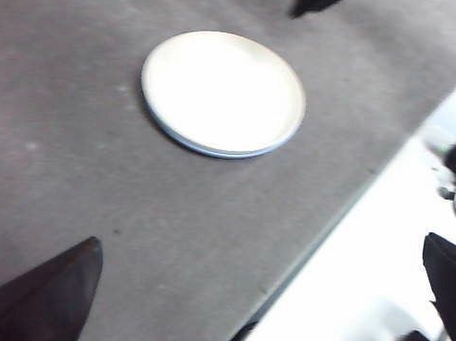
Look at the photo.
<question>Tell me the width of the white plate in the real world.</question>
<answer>approximately 20.9 centimetres</answer>
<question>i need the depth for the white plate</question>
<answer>approximately 56.9 centimetres</answer>
